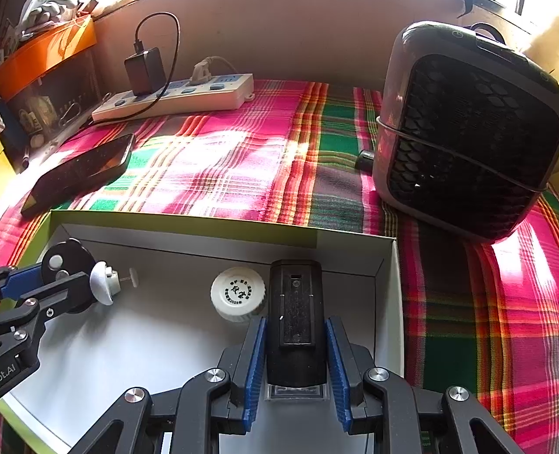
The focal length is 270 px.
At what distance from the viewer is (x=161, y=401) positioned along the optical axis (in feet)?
0.209

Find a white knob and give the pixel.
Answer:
[104, 284]

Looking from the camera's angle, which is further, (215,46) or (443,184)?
(215,46)

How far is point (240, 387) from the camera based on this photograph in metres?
0.068

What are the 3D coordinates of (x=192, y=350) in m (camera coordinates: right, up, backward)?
(-0.045, -0.062, -0.121)

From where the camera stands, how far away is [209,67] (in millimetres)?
328

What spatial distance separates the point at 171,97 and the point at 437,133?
309 millimetres

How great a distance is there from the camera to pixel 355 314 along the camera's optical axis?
129 millimetres

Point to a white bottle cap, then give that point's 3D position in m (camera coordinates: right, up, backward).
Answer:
(238, 292), at (-0.019, -0.030, -0.121)

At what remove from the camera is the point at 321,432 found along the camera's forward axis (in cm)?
9.3

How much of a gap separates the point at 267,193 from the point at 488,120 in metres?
0.153

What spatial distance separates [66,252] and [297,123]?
24.1cm

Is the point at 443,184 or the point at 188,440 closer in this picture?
the point at 188,440

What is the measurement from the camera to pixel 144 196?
20.2 cm

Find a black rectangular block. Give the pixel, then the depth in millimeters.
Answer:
(294, 312), 107 millimeters

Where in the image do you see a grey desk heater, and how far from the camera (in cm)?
[468,138], 11.2 cm

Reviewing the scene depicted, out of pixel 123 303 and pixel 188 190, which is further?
pixel 188 190

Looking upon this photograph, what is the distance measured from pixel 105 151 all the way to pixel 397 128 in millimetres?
286

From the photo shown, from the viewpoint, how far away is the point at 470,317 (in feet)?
0.406

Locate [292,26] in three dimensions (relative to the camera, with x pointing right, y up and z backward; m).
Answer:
(0.016, 0.324, -0.341)

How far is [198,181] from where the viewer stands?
0.684 ft
